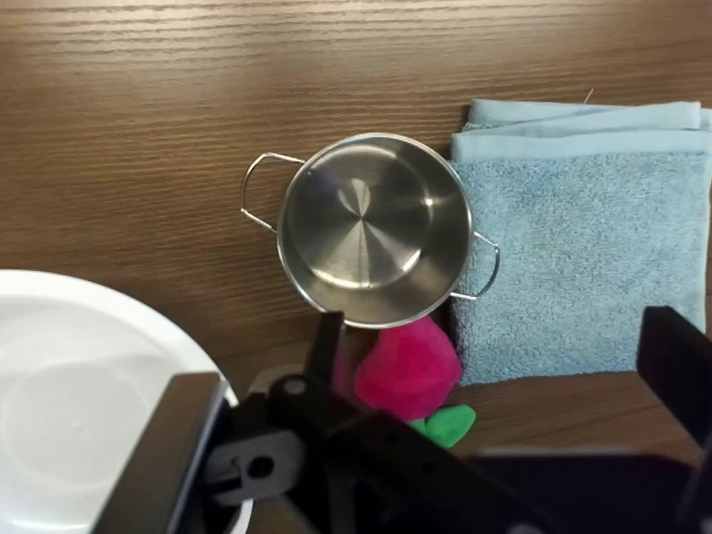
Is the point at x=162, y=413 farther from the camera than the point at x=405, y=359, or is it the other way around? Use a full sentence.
Between the point at x=162, y=413 and the point at x=405, y=359, the more distant from the lens is the point at x=405, y=359.

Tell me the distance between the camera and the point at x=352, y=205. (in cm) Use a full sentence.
The camera is separated from the point at x=352, y=205 by 32.4 cm.

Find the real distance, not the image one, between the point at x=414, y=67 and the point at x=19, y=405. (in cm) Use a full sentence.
Taking depth into account, the point at x=414, y=67 and the point at x=19, y=405 are 30.5 cm apart.

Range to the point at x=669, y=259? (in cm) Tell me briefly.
The point at x=669, y=259 sits 32.7 cm from the camera.

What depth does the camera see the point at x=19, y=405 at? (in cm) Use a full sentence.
The estimated depth of the point at x=19, y=405 from the camera is 33.7 cm.

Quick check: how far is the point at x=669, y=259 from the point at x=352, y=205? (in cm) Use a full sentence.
The distance separating the point at x=669, y=259 and the point at x=352, y=205 is roughly 20.1 cm.

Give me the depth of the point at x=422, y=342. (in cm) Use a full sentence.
From where the picture was taken, the point at x=422, y=342 is about 30.5 cm away.

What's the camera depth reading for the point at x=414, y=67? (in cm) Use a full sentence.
From where the picture was taken, the point at x=414, y=67 is about 31.9 cm away.

